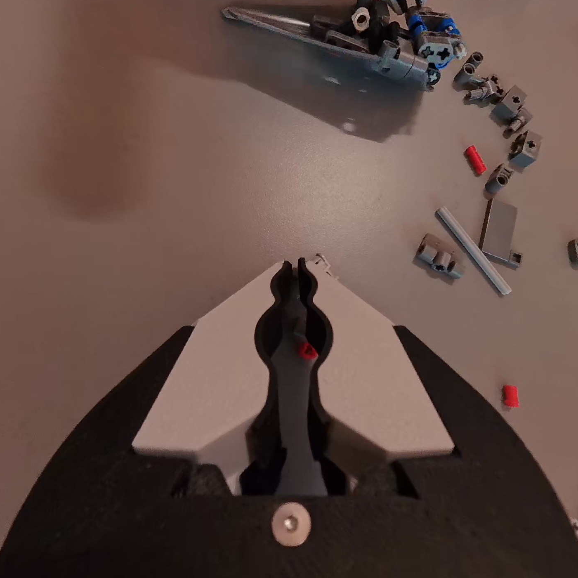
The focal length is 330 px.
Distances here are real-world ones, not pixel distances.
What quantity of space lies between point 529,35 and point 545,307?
17.2cm

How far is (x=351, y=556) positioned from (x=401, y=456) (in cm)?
2.2

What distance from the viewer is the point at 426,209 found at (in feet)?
0.57

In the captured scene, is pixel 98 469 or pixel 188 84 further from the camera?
pixel 188 84

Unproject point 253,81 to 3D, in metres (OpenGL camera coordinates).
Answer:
(-0.018, 0.107, -0.174)

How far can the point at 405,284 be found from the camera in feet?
0.54

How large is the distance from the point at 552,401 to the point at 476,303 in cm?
6.1

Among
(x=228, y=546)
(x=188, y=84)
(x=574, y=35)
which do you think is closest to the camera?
(x=228, y=546)

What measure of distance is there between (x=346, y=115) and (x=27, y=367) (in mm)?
189

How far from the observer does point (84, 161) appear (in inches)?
6.06

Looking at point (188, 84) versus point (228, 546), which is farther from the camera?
point (188, 84)

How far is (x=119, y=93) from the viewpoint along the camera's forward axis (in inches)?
6.39

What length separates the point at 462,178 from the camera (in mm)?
181

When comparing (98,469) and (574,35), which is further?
(574,35)

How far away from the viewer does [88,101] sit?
159 mm

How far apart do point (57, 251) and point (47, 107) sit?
69 mm

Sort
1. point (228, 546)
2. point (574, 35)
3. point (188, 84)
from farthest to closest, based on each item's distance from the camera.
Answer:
point (574, 35), point (188, 84), point (228, 546)

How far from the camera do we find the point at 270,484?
0.454 ft

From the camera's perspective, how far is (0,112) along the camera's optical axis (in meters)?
0.15

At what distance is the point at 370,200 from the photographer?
171 millimetres

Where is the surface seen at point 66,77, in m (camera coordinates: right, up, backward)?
(-0.104, 0.099, -0.160)

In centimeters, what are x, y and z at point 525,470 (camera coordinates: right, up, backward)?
(4.3, -3.3, -5.9)
